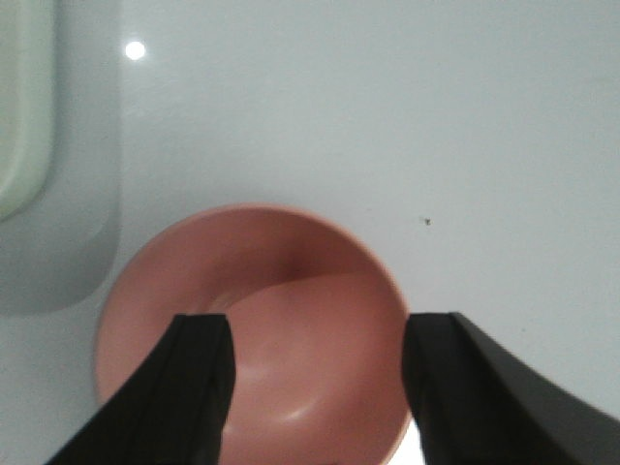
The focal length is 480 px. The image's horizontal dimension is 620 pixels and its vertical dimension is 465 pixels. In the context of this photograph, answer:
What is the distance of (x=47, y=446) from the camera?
0.245 metres

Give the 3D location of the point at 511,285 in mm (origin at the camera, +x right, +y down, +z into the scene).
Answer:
(114, 36, 269)

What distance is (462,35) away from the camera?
29.2cm

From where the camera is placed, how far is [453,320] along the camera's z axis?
105 millimetres

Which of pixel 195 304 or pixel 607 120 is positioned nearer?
pixel 195 304

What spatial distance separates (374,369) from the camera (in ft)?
0.769

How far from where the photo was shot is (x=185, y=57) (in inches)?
11.01

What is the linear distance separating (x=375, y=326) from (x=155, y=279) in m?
0.110

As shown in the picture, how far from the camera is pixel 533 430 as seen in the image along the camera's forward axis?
0.072 meters

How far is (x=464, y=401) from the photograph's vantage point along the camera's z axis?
0.278ft

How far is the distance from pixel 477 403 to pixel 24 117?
21.1cm

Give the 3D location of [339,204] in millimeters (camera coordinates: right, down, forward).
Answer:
(18, -9, 269)

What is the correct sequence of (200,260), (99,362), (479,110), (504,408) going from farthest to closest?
(479,110) → (200,260) → (99,362) → (504,408)

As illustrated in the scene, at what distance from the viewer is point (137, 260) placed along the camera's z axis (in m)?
0.200

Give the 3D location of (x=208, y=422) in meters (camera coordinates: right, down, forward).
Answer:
(-0.018, 0.036, 0.086)

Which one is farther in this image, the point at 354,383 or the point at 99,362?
the point at 354,383

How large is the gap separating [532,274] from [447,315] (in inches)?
7.43

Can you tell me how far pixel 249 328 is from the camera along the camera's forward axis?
9.74 inches

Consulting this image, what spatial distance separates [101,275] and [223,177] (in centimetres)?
8.4

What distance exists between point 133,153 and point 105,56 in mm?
60

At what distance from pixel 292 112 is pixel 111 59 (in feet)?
0.354

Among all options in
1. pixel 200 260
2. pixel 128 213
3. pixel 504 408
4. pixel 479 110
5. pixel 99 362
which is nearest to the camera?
pixel 504 408
